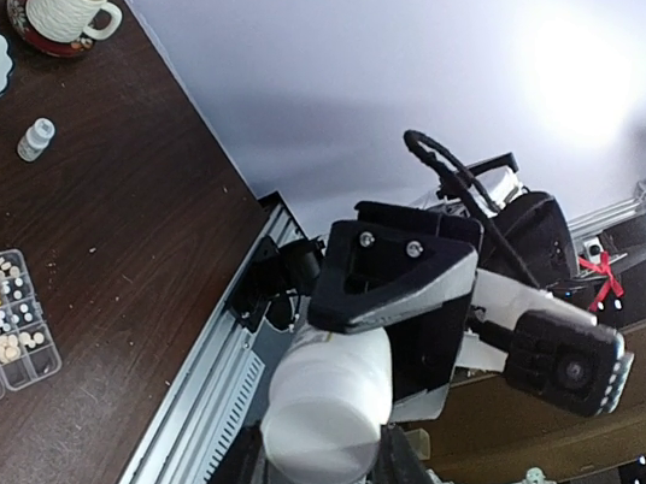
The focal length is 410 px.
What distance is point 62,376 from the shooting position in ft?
1.106

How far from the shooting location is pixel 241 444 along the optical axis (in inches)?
3.21

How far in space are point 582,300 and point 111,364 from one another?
698 mm

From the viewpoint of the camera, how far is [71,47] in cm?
44.8

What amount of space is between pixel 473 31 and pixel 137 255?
62.4 cm

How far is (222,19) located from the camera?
0.656 metres

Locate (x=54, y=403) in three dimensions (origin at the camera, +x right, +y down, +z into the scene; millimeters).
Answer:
(-263, 161, 318)

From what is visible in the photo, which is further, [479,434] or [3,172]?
[479,434]

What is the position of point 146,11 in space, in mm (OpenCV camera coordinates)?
(-349, -458, 664)

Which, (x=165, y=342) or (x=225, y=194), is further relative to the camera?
(x=225, y=194)

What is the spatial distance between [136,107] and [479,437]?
9.441ft

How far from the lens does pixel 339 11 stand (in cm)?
61.6

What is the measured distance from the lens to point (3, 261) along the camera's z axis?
1.028ft

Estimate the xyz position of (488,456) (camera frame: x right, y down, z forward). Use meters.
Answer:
(1.130, 1.461, 2.344)

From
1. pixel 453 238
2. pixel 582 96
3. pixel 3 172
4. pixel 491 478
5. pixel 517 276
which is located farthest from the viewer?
pixel 491 478

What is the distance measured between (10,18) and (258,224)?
21.55 inches

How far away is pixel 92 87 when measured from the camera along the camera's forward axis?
1.593ft

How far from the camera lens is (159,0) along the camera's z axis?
649 millimetres

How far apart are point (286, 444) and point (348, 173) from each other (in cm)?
72.4

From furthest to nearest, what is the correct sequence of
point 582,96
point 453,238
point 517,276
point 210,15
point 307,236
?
point 307,236 → point 210,15 → point 582,96 → point 517,276 → point 453,238

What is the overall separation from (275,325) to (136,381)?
301mm

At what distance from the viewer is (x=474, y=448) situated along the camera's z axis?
246.5 cm
